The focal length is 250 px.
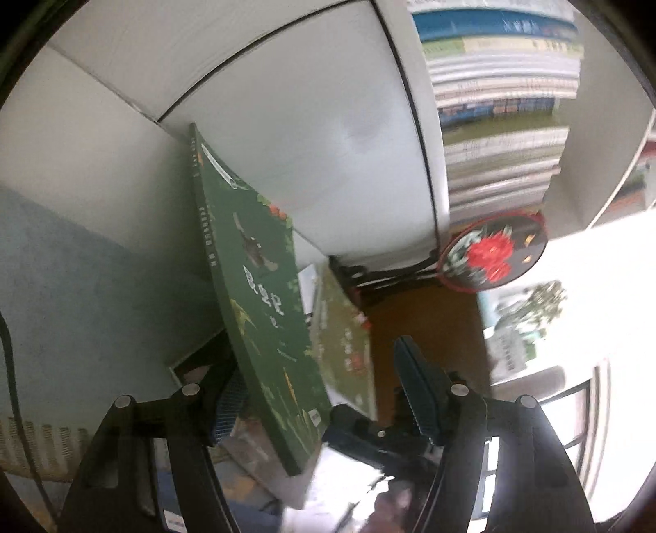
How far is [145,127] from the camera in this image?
0.408 feet

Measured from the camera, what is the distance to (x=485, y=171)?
0.285 m

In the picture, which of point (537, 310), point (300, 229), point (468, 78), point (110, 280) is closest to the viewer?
point (110, 280)

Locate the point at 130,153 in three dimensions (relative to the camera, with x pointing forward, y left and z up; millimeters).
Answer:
(114, 128, 79)

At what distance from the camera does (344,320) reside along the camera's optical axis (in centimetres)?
36.6

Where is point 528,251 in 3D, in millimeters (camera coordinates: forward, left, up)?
(328, -349, 37)

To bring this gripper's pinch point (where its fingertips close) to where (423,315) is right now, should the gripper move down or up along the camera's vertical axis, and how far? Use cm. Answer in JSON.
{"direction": "down", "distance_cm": 5.9}

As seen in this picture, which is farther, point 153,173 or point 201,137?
point 201,137

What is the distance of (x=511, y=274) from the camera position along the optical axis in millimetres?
388

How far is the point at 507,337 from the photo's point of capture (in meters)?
0.823

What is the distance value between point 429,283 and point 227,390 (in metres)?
0.539

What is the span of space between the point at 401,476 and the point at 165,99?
381mm

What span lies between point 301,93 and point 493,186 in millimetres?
323

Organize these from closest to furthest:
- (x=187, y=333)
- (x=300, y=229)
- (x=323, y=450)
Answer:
(x=187, y=333), (x=323, y=450), (x=300, y=229)

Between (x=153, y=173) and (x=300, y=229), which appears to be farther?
(x=300, y=229)

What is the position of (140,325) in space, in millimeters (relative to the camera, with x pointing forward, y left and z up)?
(108, 100, -29)

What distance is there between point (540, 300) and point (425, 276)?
808mm

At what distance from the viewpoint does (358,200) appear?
27.3 centimetres

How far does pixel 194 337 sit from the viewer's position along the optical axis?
143 millimetres

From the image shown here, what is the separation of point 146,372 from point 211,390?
66mm

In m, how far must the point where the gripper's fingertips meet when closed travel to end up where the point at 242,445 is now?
0.112

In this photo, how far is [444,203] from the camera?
28.6cm

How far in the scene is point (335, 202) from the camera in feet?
0.902

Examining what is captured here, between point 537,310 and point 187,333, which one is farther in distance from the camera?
point 537,310

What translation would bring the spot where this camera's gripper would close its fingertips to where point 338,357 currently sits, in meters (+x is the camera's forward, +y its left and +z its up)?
(0.183, -0.017, -0.074)

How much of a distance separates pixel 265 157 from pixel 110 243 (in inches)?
5.93

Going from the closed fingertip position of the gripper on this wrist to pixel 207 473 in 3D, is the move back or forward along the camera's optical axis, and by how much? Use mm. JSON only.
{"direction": "back", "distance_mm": 88}
